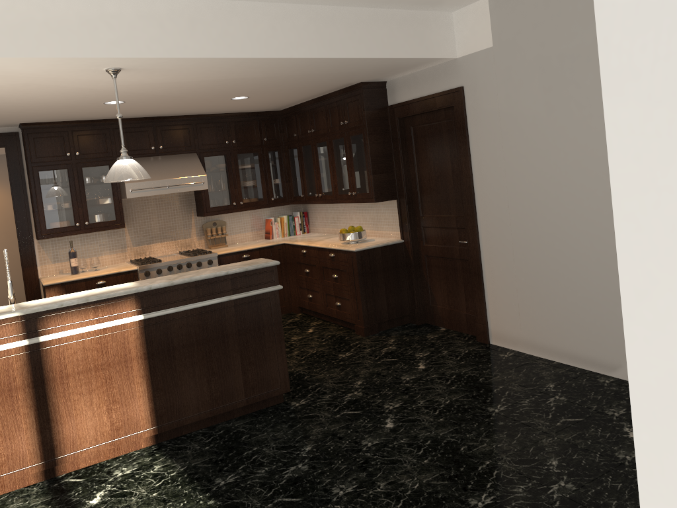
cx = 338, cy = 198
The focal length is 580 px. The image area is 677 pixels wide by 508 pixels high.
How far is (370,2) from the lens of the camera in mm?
4592

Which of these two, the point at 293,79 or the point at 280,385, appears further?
the point at 293,79

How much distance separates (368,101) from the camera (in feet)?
19.9

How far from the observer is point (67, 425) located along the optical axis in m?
3.65

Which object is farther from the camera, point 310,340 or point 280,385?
point 310,340

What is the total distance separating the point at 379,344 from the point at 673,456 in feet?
17.4

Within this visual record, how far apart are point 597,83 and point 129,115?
4.82 meters

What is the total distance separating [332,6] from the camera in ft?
15.0

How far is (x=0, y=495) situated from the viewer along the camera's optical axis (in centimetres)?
352

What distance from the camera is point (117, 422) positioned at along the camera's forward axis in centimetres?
379

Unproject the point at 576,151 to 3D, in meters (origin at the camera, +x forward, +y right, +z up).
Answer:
(4.28, 1.74, 0.34)

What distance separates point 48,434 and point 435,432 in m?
2.40

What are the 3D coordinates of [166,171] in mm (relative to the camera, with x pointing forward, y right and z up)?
(6748, -1991, 314)

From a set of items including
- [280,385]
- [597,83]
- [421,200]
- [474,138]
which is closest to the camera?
[597,83]

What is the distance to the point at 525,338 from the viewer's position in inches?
194

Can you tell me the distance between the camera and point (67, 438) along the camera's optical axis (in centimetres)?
365

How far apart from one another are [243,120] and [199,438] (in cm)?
436

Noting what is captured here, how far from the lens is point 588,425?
3552 mm

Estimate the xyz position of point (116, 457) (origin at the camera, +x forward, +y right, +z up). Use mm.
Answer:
(3848, -1467, -1704)

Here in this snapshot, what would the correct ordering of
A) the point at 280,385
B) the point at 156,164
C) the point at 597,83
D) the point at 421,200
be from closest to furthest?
the point at 597,83
the point at 280,385
the point at 421,200
the point at 156,164

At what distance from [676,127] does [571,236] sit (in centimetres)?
423

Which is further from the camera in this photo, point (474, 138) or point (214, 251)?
point (214, 251)

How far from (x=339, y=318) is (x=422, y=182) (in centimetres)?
176
